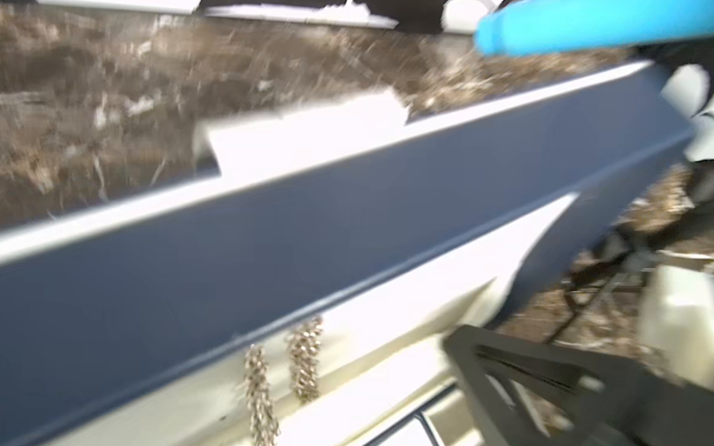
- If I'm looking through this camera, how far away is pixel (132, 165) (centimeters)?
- 31.2 centimeters.
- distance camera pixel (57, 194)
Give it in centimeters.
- 29.2 centimeters.
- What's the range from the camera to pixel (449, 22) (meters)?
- 0.484 meters.
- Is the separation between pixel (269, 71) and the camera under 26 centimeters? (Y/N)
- N.
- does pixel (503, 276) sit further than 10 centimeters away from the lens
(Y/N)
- Y.
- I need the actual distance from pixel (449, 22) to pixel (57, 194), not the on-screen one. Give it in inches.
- 16.3 inches.
